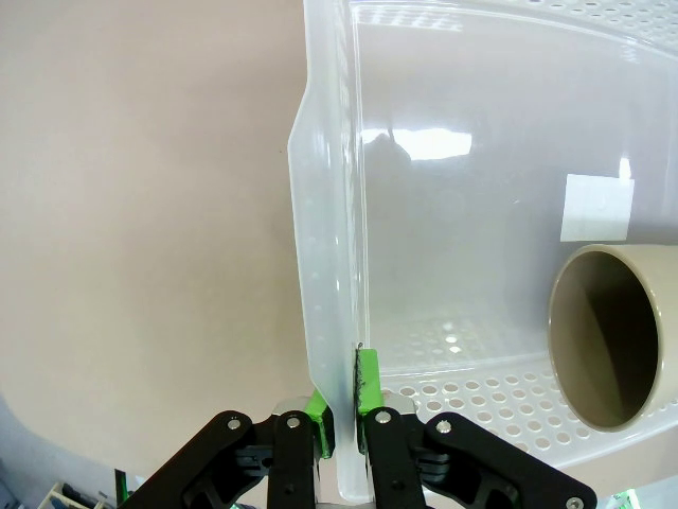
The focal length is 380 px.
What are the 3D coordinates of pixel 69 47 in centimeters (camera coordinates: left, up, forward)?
(17.7, 14.0, 17.9)

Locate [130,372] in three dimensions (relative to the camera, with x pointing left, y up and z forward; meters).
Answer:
(0.164, -0.089, 0.264)

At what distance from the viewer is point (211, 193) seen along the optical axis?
20.5 cm

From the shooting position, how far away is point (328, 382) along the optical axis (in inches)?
4.46

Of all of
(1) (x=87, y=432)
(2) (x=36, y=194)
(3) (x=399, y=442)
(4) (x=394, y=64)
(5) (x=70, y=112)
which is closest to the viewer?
(3) (x=399, y=442)

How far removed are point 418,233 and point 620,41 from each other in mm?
173

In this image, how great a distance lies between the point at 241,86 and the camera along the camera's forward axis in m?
0.183

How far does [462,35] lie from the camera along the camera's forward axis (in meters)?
0.164

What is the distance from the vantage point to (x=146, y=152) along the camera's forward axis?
200mm

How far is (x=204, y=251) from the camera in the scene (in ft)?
0.716

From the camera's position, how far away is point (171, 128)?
0.194 m

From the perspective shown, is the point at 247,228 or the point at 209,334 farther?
the point at 209,334

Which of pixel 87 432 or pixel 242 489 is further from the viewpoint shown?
pixel 87 432

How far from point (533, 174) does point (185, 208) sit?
197mm

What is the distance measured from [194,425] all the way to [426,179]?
252mm

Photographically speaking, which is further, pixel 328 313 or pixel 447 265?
pixel 447 265

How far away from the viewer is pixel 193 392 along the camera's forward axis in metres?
0.261

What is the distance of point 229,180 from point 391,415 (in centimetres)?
15.1

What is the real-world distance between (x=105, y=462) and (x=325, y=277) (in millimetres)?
400

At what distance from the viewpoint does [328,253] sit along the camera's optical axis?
10.2 cm

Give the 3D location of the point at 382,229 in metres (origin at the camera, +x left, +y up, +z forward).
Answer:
(-0.024, 0.016, 0.203)

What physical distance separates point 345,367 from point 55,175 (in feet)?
0.787

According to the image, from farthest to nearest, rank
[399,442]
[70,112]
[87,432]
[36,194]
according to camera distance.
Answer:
[87,432] > [36,194] > [70,112] > [399,442]
